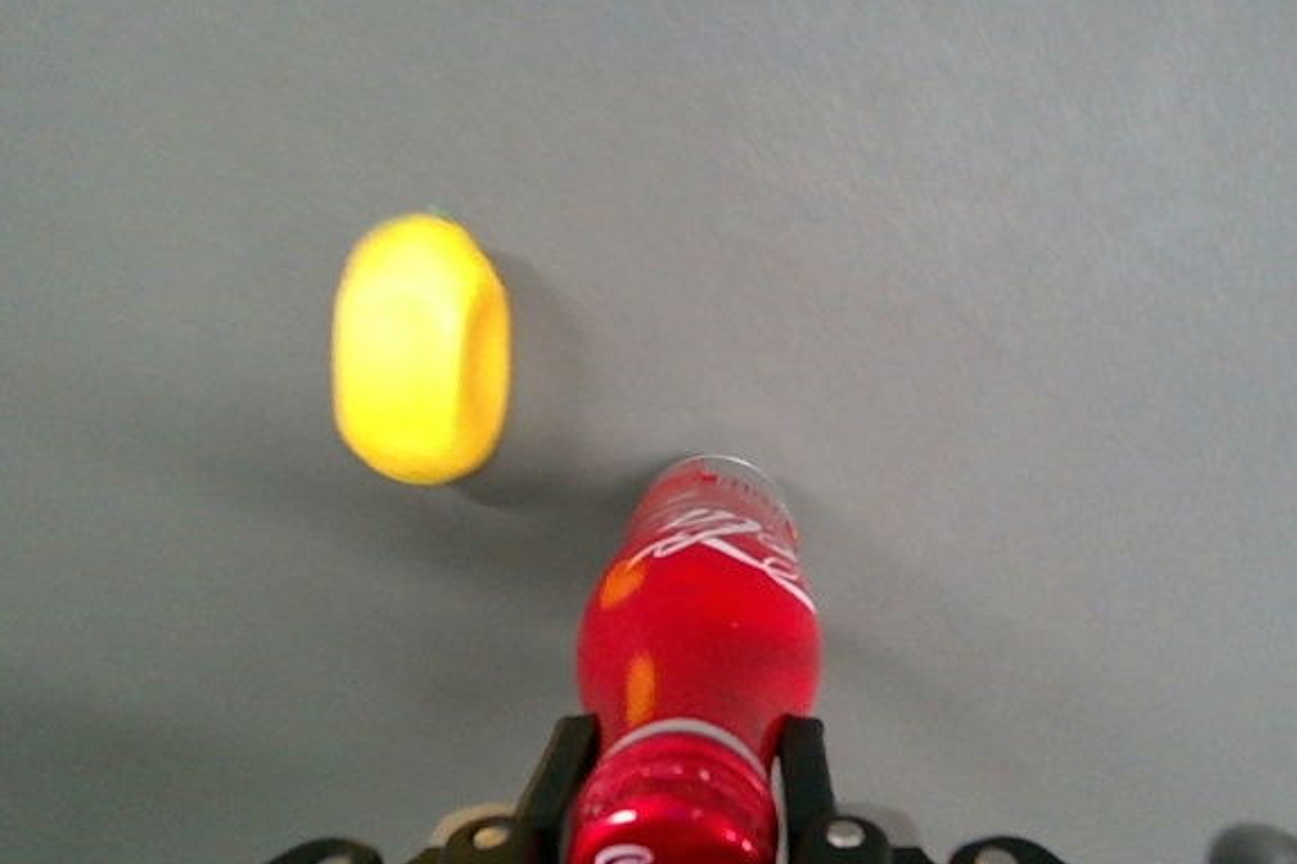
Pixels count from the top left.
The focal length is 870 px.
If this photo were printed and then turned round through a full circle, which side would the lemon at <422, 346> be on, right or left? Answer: Left.
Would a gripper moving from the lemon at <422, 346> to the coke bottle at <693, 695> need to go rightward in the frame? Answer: Yes.
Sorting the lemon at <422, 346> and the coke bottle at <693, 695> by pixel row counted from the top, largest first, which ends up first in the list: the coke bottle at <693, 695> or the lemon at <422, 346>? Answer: The coke bottle.
